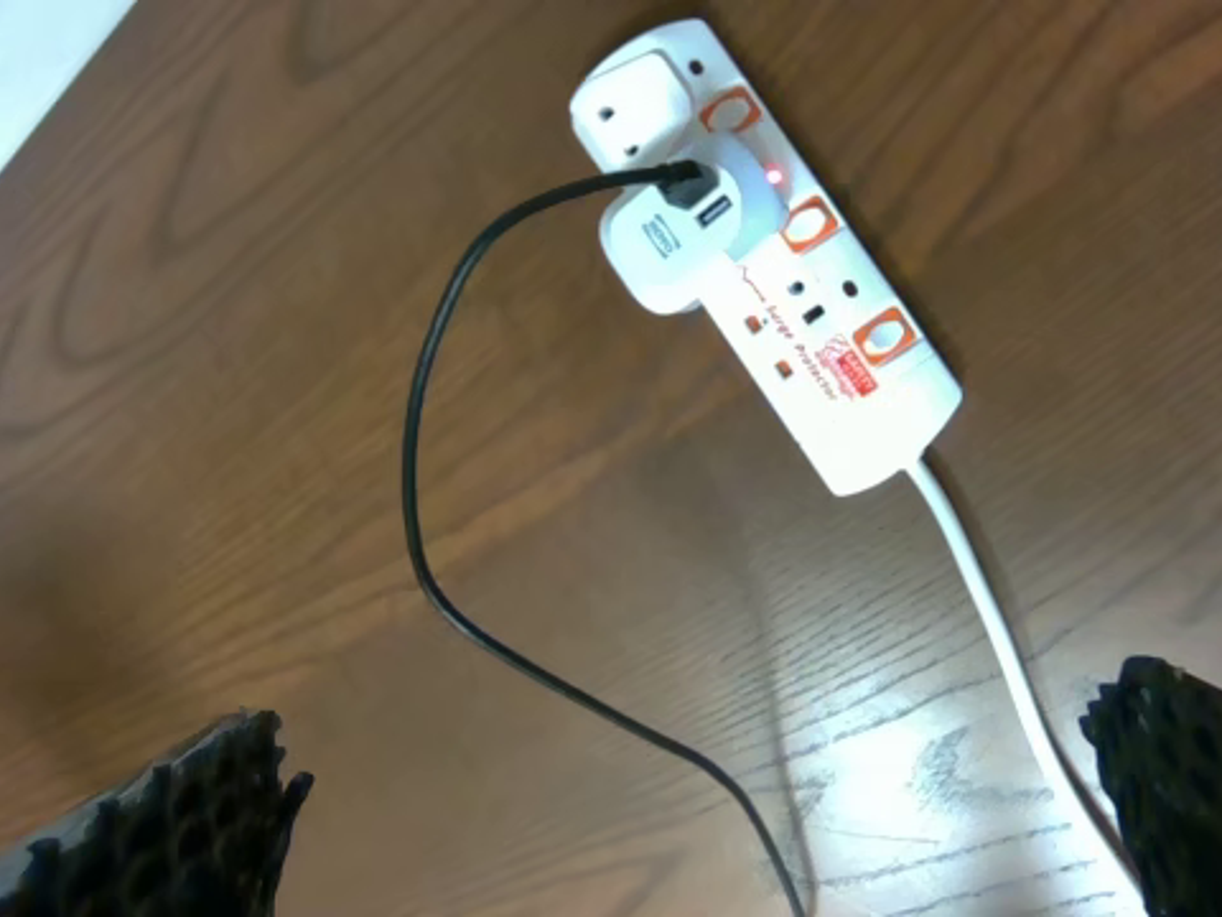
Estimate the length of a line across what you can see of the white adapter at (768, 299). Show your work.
True span ≈ 20.6 cm
Endpoints: (601, 62), (892, 473)
Span in the image = √((892 − 601)² + (473 − 62)²) = 504 px
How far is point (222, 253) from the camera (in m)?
0.447
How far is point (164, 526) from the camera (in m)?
0.493
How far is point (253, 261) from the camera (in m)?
0.442
